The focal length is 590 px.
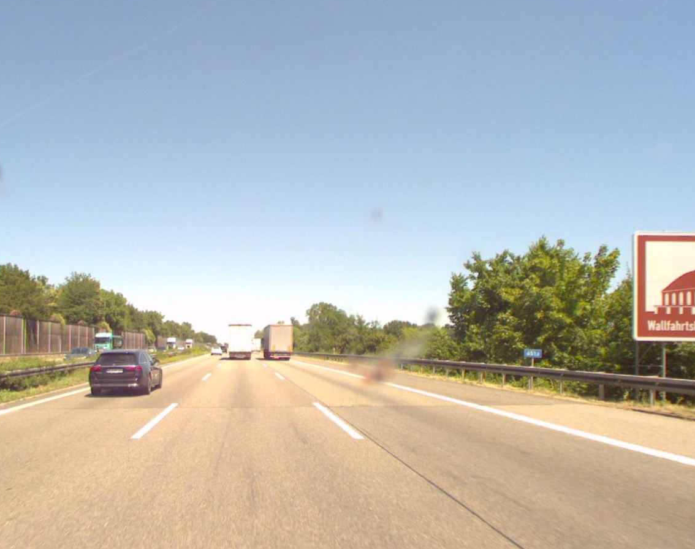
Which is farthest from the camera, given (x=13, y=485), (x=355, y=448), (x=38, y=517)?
(x=355, y=448)

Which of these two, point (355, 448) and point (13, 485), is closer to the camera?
point (13, 485)

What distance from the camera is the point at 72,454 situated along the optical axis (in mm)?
7572

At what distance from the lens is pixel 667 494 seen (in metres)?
6.46

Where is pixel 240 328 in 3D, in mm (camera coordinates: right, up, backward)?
(-12047, -5878, -64045)

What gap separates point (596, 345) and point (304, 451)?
17125mm

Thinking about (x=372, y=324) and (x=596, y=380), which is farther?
(x=372, y=324)

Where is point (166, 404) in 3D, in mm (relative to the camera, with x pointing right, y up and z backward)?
(-4740, -3311, -14650)

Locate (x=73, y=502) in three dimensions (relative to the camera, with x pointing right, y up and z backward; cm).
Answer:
(-268, -219, -522)

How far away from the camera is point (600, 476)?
729 centimetres

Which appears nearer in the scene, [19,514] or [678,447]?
[19,514]

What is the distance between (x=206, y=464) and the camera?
7292 mm

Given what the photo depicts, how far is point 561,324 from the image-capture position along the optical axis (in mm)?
28266

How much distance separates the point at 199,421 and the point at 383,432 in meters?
3.66

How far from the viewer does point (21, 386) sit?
18390 mm

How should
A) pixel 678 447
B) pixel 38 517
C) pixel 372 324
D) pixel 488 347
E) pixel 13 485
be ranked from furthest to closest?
pixel 372 324 → pixel 488 347 → pixel 678 447 → pixel 13 485 → pixel 38 517

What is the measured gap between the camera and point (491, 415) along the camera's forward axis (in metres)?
13.0

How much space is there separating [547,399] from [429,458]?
367 inches

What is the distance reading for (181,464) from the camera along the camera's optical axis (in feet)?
23.5

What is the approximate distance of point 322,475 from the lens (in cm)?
686

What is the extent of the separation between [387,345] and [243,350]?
1547 centimetres

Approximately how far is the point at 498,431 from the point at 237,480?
5.83 meters

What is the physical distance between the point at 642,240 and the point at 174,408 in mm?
12752
